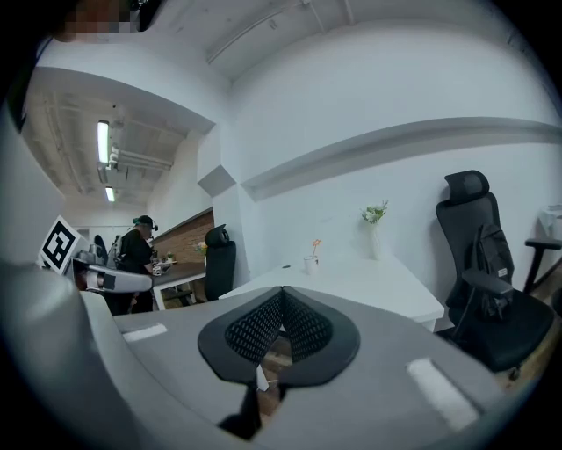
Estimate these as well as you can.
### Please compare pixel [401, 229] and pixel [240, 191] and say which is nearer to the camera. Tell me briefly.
Pixel [401, 229] and pixel [240, 191] differ in depth, and the closer of them is pixel [401, 229].

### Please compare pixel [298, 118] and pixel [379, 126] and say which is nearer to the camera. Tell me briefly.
Pixel [298, 118] and pixel [379, 126] differ in depth, and the closer of them is pixel [379, 126].

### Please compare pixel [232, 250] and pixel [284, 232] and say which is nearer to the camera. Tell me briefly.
Pixel [232, 250] and pixel [284, 232] differ in depth, and the closer of them is pixel [232, 250].

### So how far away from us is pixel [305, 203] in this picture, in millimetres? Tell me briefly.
The camera is separated from pixel [305, 203] by 930 millimetres.

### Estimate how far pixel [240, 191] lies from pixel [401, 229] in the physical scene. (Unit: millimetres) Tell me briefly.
The distance from pixel [401, 229] to pixel [240, 191] is 1161 millimetres.

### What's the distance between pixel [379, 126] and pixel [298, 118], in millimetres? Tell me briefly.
The actual distance between pixel [379, 126] and pixel [298, 118] is close to 526 millimetres.

